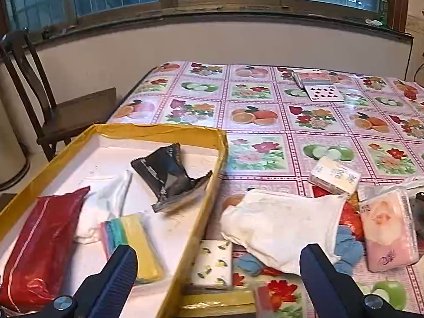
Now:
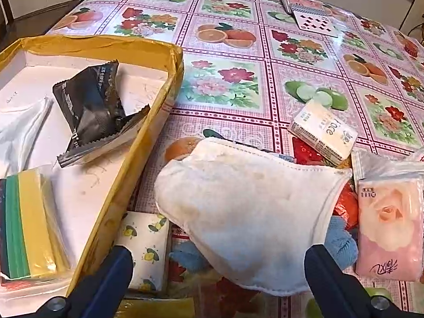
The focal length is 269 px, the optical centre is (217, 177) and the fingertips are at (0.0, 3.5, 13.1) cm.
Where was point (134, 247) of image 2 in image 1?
[209, 260]
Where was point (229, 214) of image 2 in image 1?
[272, 230]
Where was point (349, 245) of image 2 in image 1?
[356, 245]
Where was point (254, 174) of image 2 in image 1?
[285, 207]
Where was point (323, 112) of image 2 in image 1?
[333, 164]
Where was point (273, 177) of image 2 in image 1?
[297, 207]
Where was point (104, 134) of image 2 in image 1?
[184, 190]
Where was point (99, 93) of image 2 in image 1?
[176, 164]
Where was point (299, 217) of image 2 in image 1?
[317, 229]
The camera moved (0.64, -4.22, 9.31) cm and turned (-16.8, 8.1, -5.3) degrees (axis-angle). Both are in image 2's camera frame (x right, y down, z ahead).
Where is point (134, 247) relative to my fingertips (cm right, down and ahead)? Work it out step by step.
Match in image 1: (209, 260)
Lens distortion: small
Without the rotation = (209, 260) rotated by (16.8, -8.1, 5.3) degrees = (168, 176)
Parallax in y = 176 - 247 = -71 px
Pixels from centre = 176 - 177 = -1 px
Depth = (focal length * move down - pixels from centre * move ahead) / parallax = (269 * (-4.22) - (-1) * 9.31) / (-71) = (-1135.18 - (-9.31)) / (-71) = -1125.87 / (-71) = 15.9 cm
Right of the camera ~ -5.3 cm
Down from the camera ~ 4.4 cm
Offset = (right, down, depth) - fingertips = (-5.3, 4.4, 15.9) - (0.0, 3.5, 13.1) = (-5.3, 0.9, 2.8) cm
Between the fingers? no
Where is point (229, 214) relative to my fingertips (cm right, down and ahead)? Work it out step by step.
Match in image 1: (272, 230)
Lens distortion: small
Without the rotation = (272, 230) rotated by (16.8, -8.1, 5.3) degrees = (231, 153)
Parallax in y = 153 - 214 = -61 px
Pixels from centre = 153 - 177 = -24 px
Depth = (focal length * move down - pixels from centre * move ahead) / parallax = (269 * (-4.22) - (-24) * 9.31) / (-61) = (-1135.18 - (-223.44)) / (-61) = -911.74 / (-61) = 14.9 cm
Right of the camera = (x - centre x) * depth / focal length = (229 - 217) * 14.9 / 269 = 0.7 cm
Down from the camera = (y - centre y) * depth / focal length = (214 - 177) * 14.9 / 269 = 2.0 cm
Offset = (right, down, depth) - fingertips = (0.7, 2.0, 14.9) - (0.0, 3.5, 13.1) = (0.7, -1.5, 1.8) cm
Between the fingers? no
